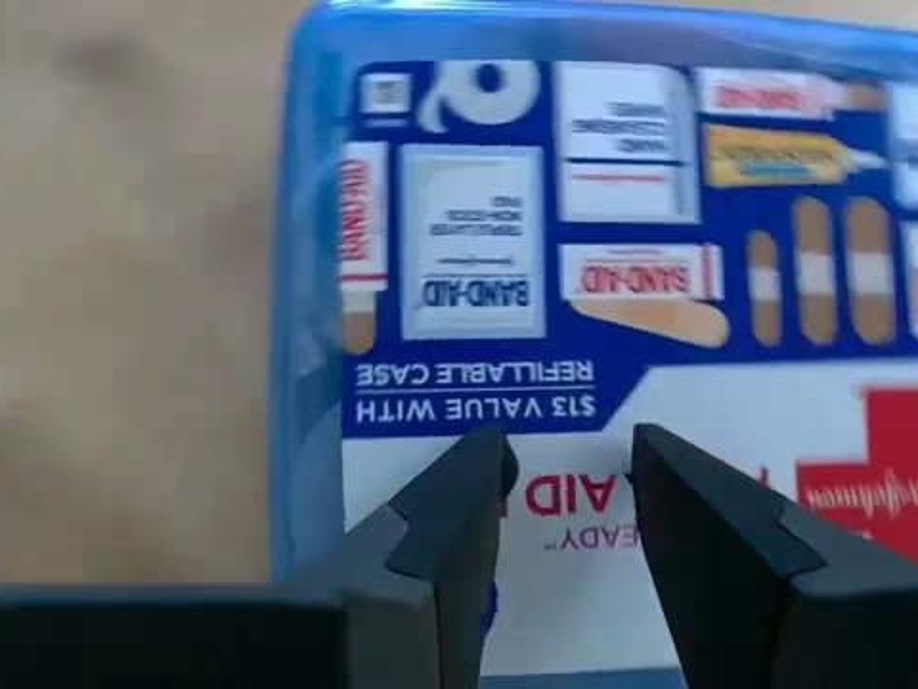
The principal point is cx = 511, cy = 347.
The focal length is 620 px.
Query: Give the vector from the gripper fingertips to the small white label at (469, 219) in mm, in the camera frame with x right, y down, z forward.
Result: (-18, -40, -4)
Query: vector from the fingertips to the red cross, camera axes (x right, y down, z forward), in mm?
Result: (61, 8, 1)
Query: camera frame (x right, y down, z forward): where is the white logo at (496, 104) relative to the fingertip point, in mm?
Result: (-13, -60, -2)
